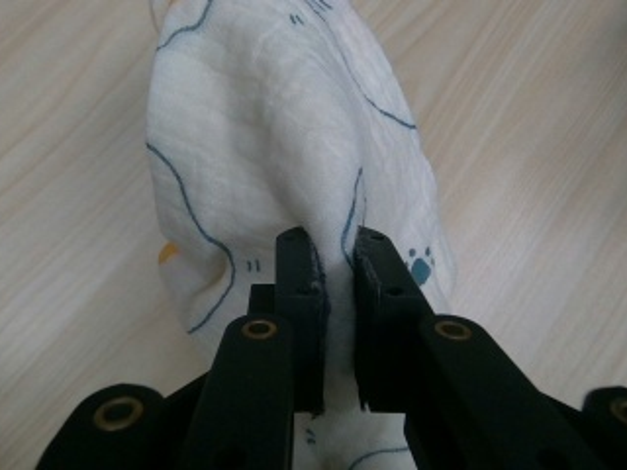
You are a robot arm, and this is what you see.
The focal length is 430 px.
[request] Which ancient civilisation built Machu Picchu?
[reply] Machu Picchu was built by the Inca, though in the fifteenth century rather than in ancient times.
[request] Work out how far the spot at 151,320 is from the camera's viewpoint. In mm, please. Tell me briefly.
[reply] I'd say 190 mm.
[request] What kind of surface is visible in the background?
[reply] It is a pale surface with a wood-grain look.
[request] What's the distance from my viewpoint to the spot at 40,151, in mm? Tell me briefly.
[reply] I'd estimate 194 mm.
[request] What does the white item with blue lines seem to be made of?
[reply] Thin, soft woven fabric
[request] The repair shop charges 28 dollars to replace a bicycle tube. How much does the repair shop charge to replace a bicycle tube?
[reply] It charges 28 dollars.
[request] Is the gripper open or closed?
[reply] The gripper is mostly closed, with a fold of fabric held between its jaws.
